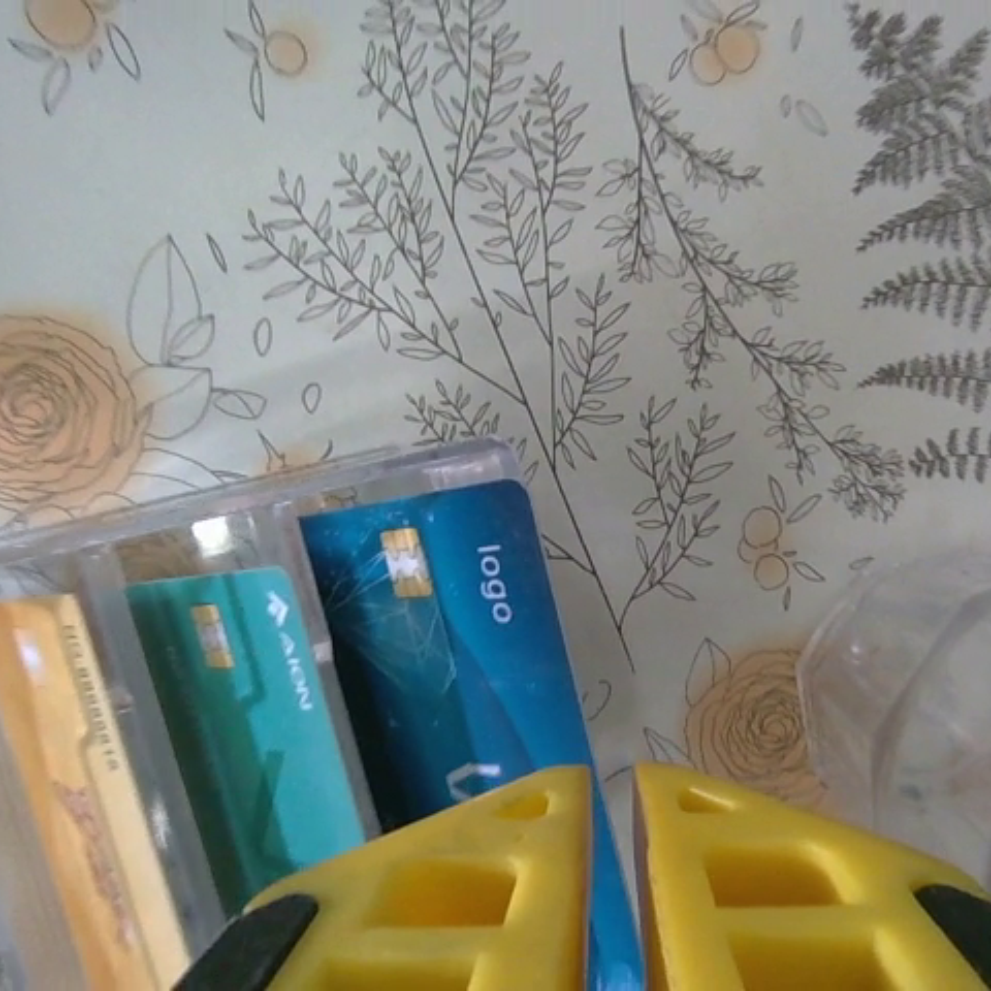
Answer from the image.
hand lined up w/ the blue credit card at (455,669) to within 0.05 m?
Yep.
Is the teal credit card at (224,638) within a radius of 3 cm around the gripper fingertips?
Nope.
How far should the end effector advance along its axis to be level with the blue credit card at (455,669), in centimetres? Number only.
3.1
